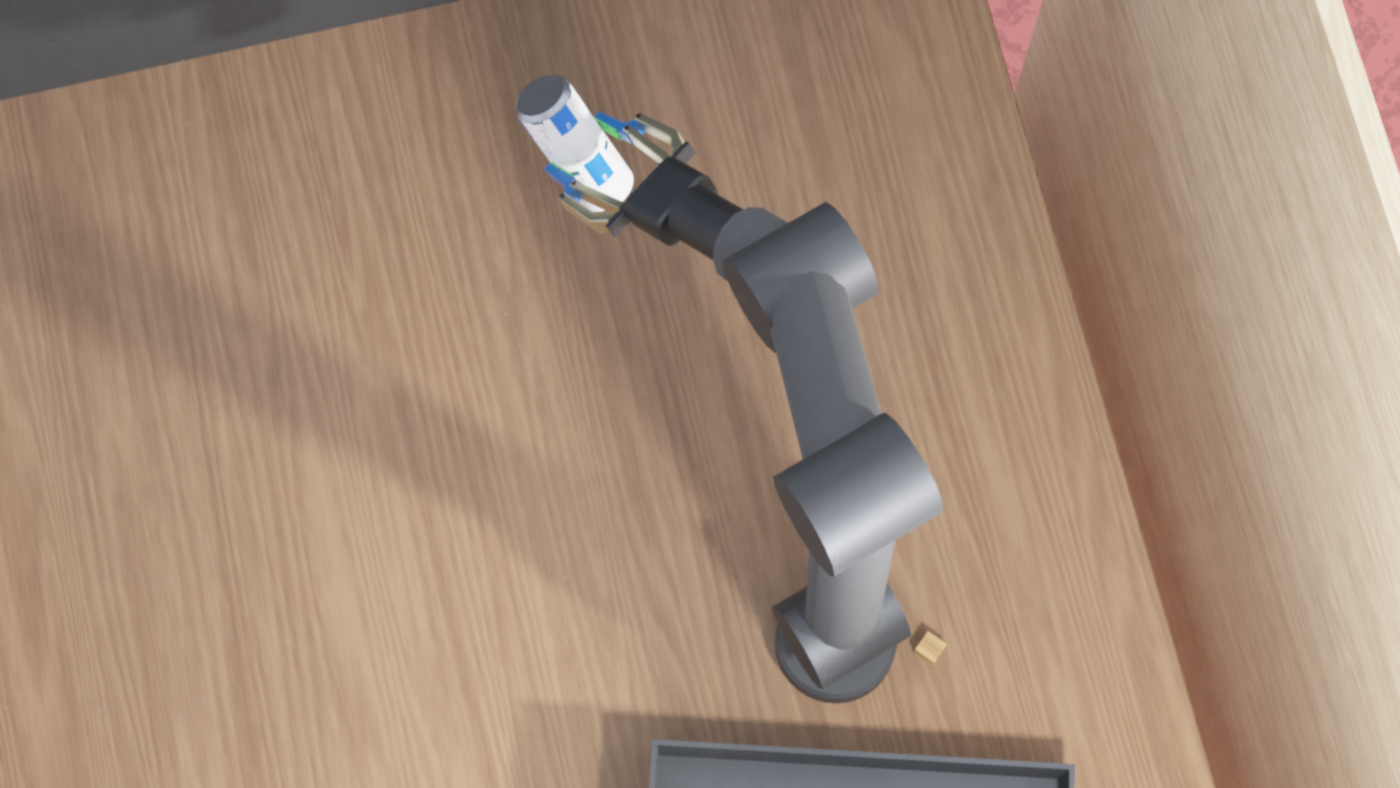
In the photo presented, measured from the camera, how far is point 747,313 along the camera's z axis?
200.1 centimetres

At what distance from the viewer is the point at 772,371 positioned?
2.415m

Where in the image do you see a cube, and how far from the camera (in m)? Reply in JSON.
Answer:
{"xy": [930, 648], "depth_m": 2.320}

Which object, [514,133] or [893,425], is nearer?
[893,425]

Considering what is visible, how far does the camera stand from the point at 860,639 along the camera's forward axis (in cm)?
216.1

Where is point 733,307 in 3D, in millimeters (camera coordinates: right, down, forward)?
(33, -84, 2432)

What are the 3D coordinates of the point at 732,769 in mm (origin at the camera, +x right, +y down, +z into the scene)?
(30, 347, 2308)

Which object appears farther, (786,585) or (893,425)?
(786,585)

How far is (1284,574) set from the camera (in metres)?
2.461

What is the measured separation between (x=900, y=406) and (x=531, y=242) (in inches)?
15.59

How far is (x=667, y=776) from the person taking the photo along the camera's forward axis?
2307 millimetres

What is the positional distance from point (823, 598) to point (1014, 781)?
1.253ft

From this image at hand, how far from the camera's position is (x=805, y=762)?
2.299 meters

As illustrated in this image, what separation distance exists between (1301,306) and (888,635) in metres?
0.469

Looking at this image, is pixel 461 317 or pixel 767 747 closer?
pixel 767 747

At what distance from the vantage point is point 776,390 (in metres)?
2.409

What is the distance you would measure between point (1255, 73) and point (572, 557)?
769 millimetres

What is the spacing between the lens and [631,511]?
7.800 ft
